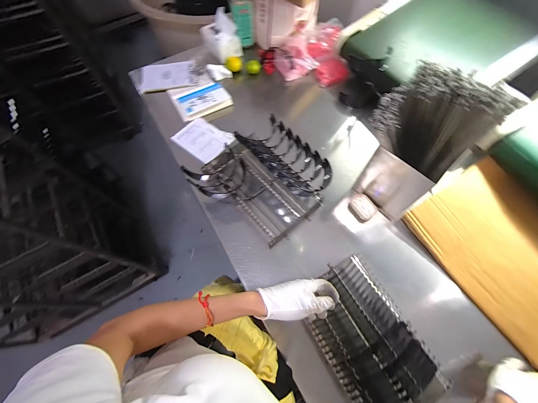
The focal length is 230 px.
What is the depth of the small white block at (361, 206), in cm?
67.7
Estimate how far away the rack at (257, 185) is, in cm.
66.7
